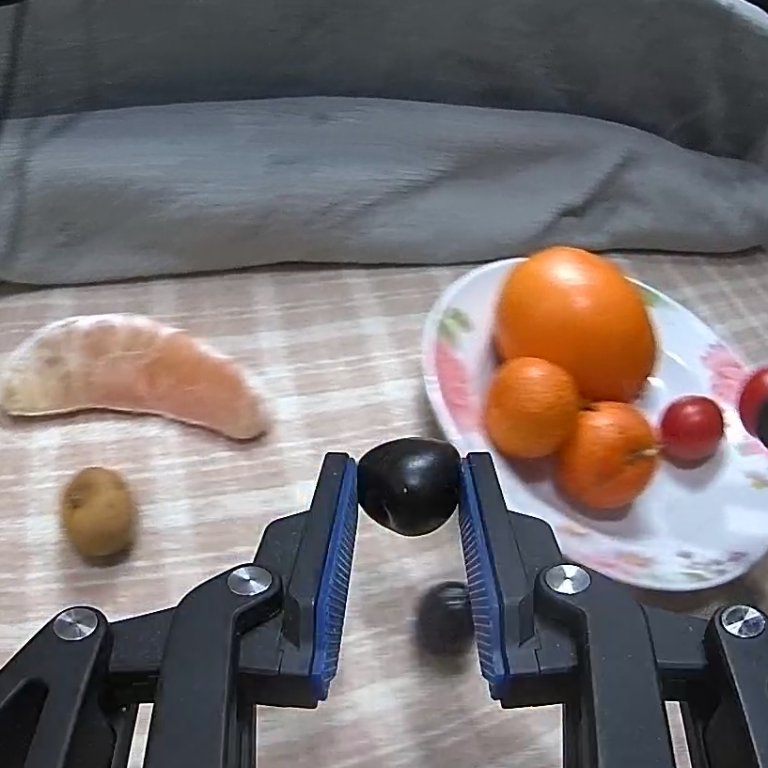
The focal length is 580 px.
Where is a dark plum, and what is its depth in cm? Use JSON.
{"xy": [407, 484], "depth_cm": 11.6}
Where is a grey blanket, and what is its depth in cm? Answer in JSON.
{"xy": [231, 71], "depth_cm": 26.2}
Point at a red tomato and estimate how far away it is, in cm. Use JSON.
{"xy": [762, 391], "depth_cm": 15.4}
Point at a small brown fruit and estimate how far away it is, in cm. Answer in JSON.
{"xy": [99, 512], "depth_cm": 15.0}
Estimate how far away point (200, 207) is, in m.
0.246
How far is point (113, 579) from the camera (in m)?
0.157
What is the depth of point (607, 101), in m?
0.365
